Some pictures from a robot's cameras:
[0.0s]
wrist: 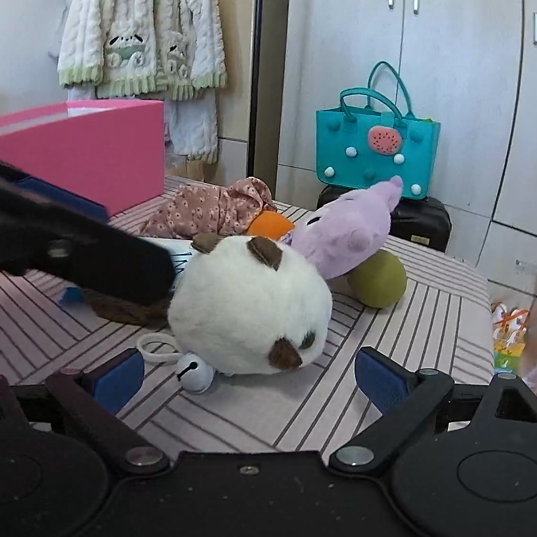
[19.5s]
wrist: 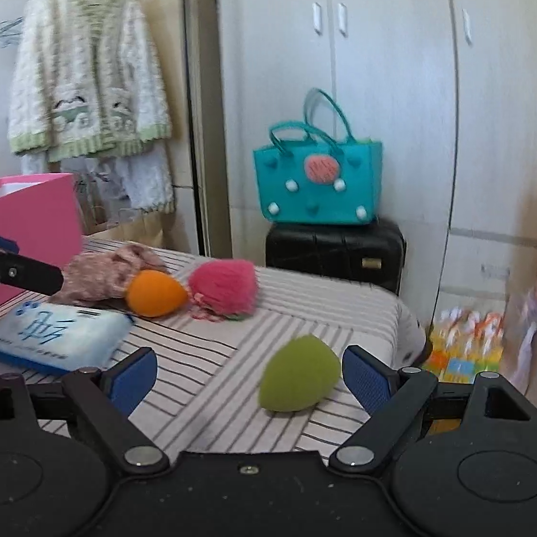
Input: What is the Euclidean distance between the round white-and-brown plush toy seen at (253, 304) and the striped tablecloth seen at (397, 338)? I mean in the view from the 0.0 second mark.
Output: 12.1 cm.
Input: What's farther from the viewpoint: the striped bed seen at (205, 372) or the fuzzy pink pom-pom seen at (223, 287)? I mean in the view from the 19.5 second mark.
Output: The fuzzy pink pom-pom.
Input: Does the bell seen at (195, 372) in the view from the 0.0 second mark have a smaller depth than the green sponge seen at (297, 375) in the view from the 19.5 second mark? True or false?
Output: True.
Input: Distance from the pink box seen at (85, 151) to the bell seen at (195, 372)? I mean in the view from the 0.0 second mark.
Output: 23.9 cm.
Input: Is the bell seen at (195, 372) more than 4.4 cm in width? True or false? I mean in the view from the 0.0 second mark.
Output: False.
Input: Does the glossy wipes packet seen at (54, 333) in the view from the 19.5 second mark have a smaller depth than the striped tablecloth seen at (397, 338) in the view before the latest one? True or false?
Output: False.
